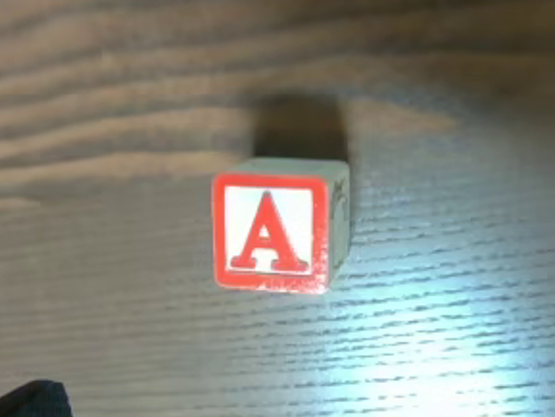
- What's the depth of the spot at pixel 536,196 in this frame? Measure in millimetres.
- Looks like 168 millimetres.
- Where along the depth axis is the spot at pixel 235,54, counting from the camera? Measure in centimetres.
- Somewhere near 18.5 centimetres.
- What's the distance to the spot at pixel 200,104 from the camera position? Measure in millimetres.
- Somewhere near 191 millimetres.
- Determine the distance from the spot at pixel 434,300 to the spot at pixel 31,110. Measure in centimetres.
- About 14.0 centimetres.
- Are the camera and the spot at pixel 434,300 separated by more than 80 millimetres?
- yes
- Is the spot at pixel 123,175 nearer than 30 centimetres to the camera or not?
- yes
